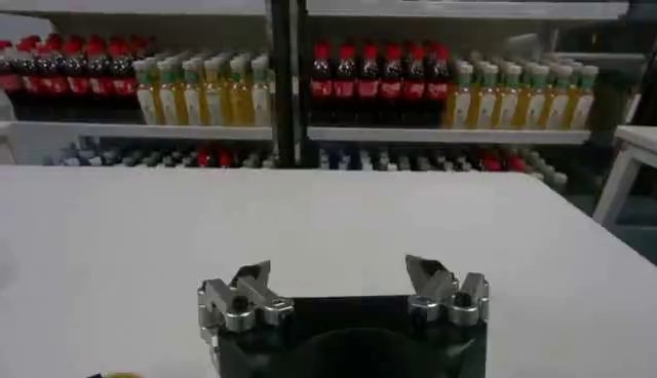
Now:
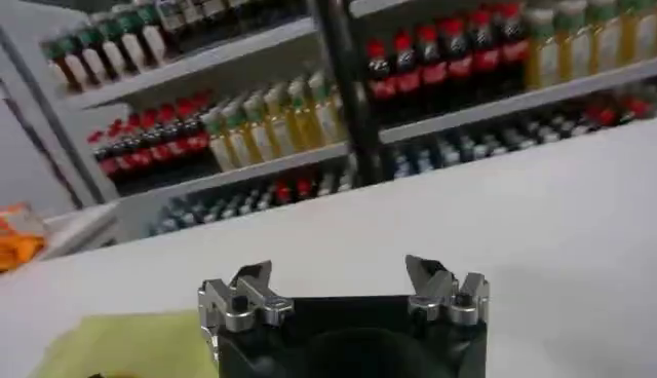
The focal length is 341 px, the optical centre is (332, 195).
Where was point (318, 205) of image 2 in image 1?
[219, 176]
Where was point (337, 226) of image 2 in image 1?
[228, 197]
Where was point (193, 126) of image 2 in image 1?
[122, 69]
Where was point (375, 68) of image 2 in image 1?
[317, 68]
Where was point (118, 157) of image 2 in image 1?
[24, 76]
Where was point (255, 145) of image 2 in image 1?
[184, 107]
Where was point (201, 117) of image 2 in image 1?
[134, 63]
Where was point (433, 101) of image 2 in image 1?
[362, 113]
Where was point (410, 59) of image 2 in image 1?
[350, 69]
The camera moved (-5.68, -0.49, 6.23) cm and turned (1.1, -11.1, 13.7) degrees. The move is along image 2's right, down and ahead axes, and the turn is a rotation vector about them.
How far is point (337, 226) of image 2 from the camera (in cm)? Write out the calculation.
In image 1: (228, 197)
Lens distortion: small
Corrected for the turn = (228, 197) rotated by (-1.1, 11.1, -13.7) degrees = (300, 219)
Parallax in x = 300 - 337 = -37 px
Pixels from centre = 300 - 332 = -32 px
Depth = (focal length * move right - pixels from centre * move ahead) / parallax = (341 * (-5.68) - (-32) * 6.23) / (-37) = (-1936.88 - (-199.36)) / (-37) = -1737.52 / (-37) = 47.0 cm
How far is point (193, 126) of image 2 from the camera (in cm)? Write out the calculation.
In image 1: (122, 69)
Lens distortion: small
Corrected for the turn = (122, 69) rotated by (-1.1, 11.1, -13.7) degrees = (185, 129)
Parallax in x = 185 - 193 = -8 px, too small to triangulate
Depth by eye: about 108.4 cm
